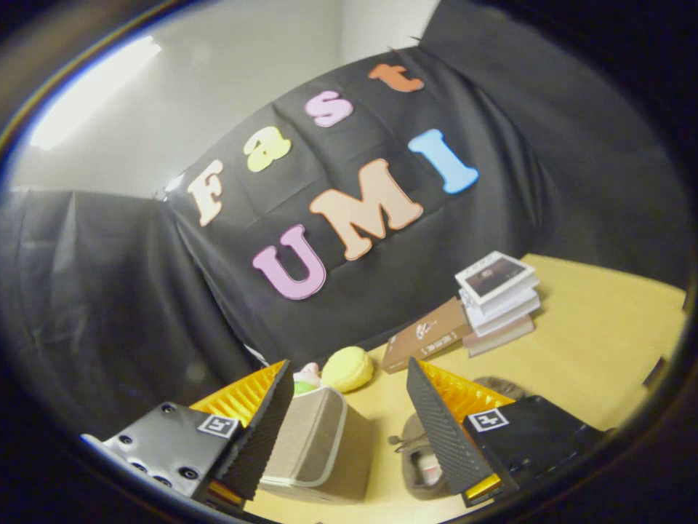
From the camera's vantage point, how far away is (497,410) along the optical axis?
0.060 m

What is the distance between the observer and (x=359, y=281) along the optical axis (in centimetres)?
95.6

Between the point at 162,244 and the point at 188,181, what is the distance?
1.408ft

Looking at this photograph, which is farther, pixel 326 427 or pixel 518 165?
pixel 518 165

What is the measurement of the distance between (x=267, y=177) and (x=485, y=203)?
3.049 feet

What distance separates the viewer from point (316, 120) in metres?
0.895

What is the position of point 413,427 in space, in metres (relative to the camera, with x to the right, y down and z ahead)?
(0.109, 0.319, 0.298)

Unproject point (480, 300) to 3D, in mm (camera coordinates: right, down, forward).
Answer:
(300, 99, 478)

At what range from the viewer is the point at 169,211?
1051mm

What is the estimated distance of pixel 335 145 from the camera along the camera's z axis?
899 millimetres

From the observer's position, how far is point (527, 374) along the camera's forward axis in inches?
11.51

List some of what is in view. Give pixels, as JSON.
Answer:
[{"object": "yellow wooden tabletop", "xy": [593, 342]}]

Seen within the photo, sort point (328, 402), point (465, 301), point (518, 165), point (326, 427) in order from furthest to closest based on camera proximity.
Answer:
point (518, 165), point (465, 301), point (328, 402), point (326, 427)

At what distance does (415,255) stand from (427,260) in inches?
1.98

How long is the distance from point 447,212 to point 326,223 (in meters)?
0.484

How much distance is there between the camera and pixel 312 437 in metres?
0.235

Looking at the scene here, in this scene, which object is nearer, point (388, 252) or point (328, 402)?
point (328, 402)

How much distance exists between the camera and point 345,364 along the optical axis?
58.8 centimetres
